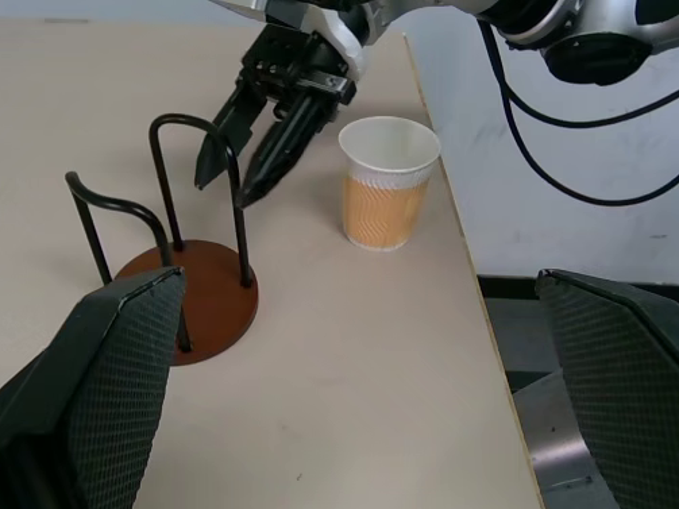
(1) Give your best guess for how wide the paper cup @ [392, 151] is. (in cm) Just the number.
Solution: 5.9
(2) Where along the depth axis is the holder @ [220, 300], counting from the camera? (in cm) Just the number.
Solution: 36.7
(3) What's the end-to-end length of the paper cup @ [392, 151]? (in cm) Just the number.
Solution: 10.2
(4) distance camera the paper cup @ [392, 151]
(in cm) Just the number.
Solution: 42.1
